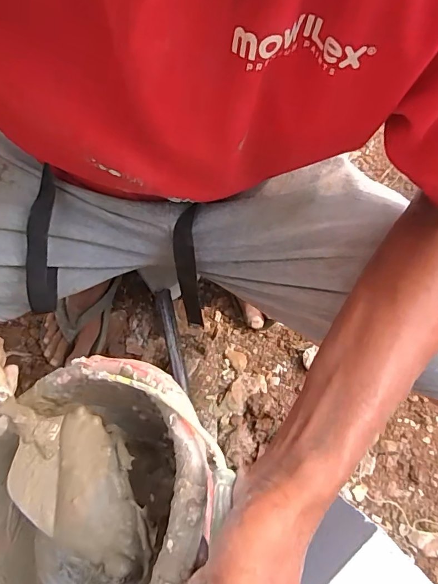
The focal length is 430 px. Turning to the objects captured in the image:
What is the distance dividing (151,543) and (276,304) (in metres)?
0.254

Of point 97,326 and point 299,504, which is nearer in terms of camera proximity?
point 299,504

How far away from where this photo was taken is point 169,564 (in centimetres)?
25.7

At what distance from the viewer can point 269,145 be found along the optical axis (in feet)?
1.057

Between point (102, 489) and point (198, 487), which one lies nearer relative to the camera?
point (198, 487)

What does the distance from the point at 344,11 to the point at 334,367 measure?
0.201m

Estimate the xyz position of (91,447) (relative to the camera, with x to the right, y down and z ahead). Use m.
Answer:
(-0.113, 0.138, 0.370)

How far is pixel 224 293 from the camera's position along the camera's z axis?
0.793 meters

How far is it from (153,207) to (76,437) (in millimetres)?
237

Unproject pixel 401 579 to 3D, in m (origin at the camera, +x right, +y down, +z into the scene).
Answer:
(0.189, 0.298, 0.451)

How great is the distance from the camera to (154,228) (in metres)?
0.453

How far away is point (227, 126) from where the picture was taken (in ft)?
0.964

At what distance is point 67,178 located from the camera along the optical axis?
44.4cm

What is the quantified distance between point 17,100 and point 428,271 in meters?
0.294

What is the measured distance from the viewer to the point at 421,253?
0.982 ft

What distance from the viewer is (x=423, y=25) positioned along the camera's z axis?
20.3cm

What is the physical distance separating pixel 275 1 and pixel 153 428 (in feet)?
1.240

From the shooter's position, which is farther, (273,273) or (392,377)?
(273,273)

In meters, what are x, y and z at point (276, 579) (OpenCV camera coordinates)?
(0.029, 0.147, 0.218)

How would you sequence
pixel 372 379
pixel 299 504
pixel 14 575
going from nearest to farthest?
pixel 299 504 < pixel 372 379 < pixel 14 575

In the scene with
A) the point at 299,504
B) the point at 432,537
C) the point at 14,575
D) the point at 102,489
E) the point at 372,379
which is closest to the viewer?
the point at 299,504

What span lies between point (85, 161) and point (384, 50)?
0.722ft

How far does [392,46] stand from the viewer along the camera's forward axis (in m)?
0.217
